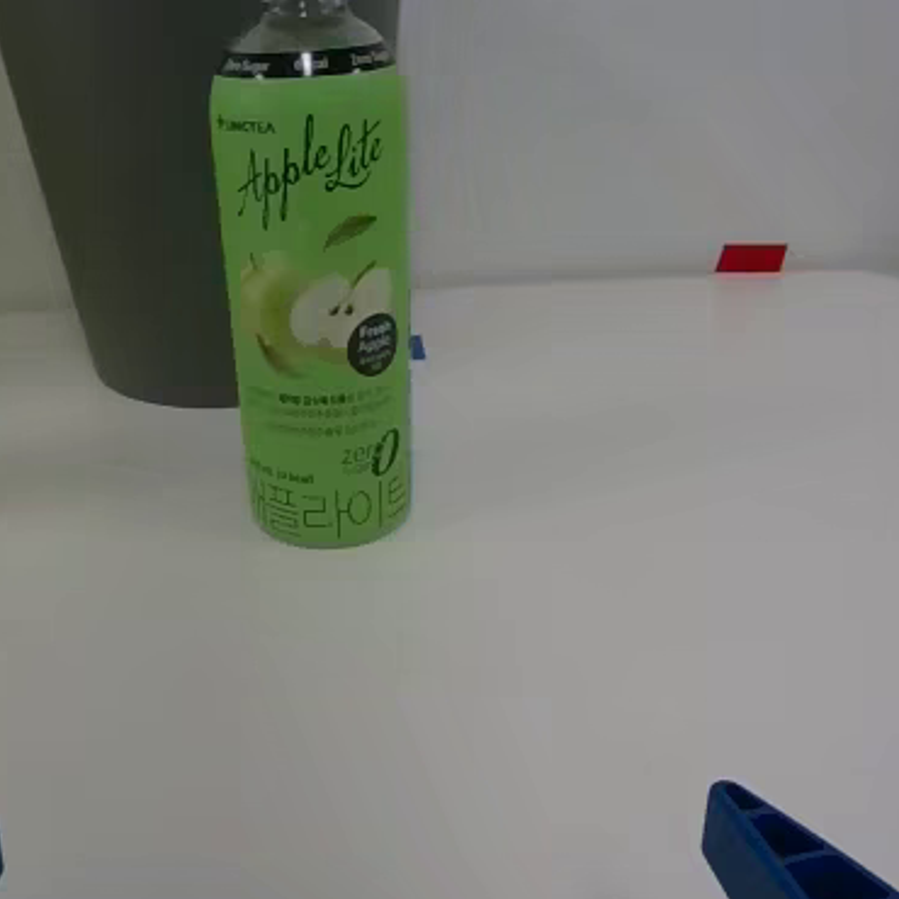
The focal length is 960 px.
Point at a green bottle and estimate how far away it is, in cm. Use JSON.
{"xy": [307, 129], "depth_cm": 27.7}
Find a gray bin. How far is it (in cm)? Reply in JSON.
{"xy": [112, 10], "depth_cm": 36.7}
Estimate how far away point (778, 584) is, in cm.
33.0
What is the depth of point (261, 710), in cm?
28.5
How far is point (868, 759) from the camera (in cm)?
25.9
